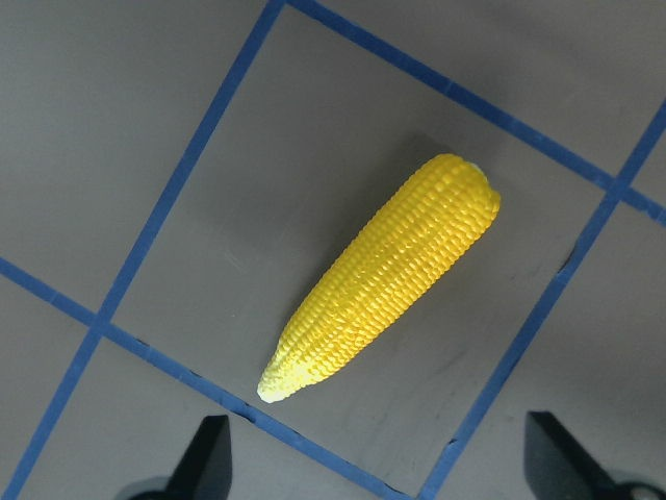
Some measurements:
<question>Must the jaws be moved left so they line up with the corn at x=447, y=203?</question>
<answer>no</answer>
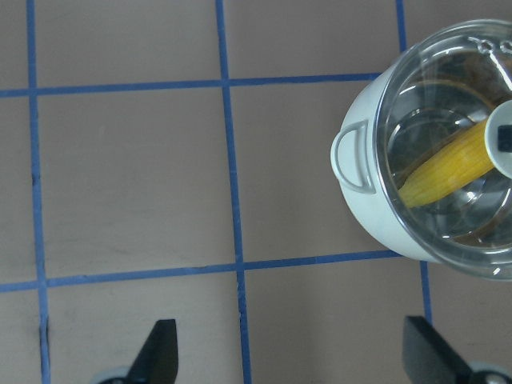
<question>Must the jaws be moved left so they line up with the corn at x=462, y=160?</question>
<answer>no</answer>
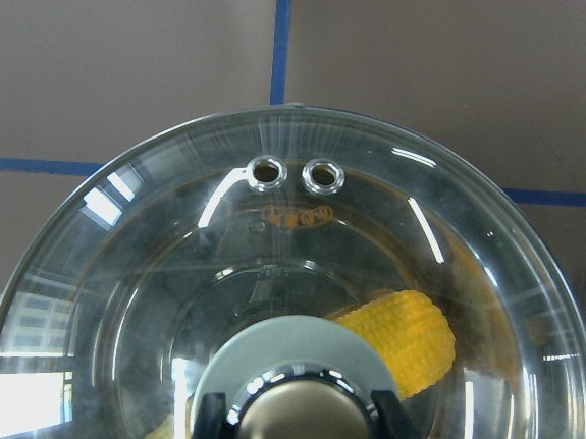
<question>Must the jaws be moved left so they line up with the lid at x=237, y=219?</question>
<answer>yes</answer>
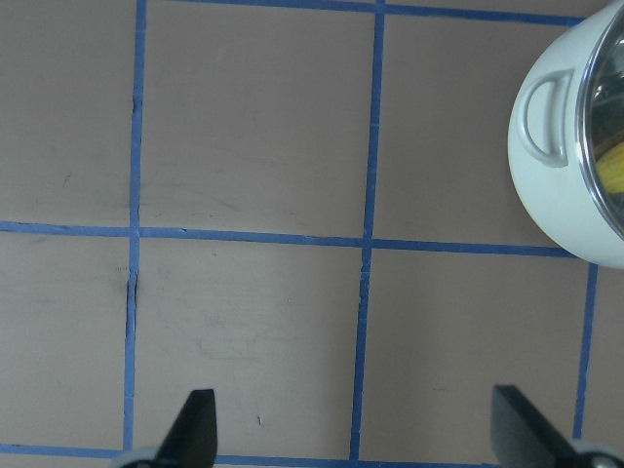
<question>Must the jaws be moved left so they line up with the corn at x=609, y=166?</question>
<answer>no</answer>
